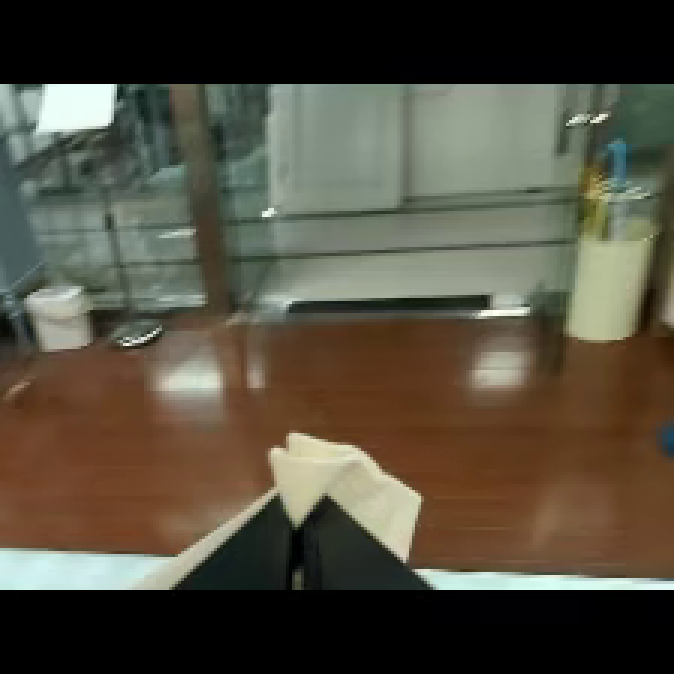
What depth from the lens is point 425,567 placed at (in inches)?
32.94
